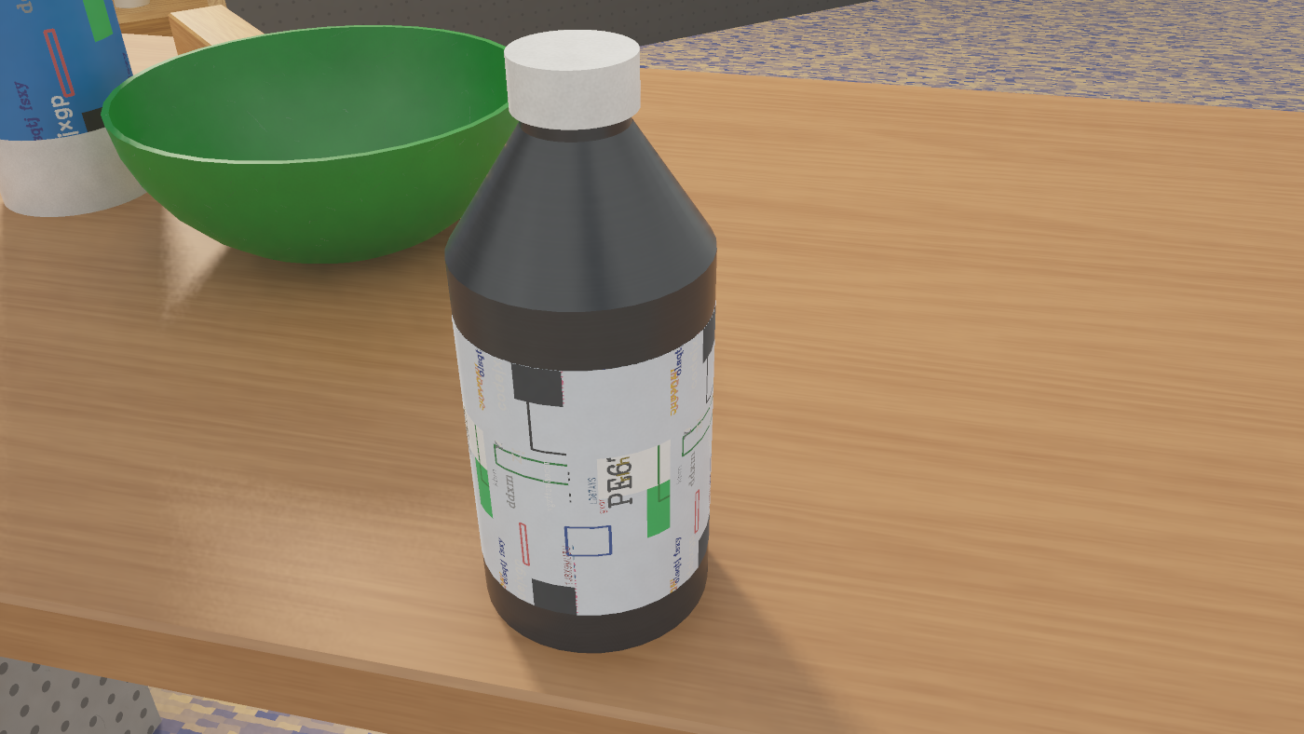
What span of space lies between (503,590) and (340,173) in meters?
0.197

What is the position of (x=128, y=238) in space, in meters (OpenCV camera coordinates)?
(-0.251, -0.061, 0.512)

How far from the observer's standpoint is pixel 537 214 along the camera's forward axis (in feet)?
0.775

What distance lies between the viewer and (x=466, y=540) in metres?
0.334

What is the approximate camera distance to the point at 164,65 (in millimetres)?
510

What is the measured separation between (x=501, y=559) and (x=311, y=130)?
35.3cm

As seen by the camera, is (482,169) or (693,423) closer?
(693,423)

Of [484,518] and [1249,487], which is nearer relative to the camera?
[484,518]

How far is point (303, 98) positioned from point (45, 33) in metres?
0.120

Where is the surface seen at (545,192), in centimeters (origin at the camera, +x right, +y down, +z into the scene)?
(-2.4, -3.9, 23.6)

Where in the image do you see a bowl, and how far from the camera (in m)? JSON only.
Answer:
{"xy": [318, 118], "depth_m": 0.565}

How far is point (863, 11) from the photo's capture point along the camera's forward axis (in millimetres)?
3988

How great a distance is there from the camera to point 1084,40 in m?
3.667

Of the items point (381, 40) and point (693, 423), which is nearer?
point (693, 423)

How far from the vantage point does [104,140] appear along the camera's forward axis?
52.7 cm

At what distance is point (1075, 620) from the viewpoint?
0.998ft

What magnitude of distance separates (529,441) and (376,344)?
0.633 ft

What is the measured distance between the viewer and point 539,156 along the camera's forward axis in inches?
9.32
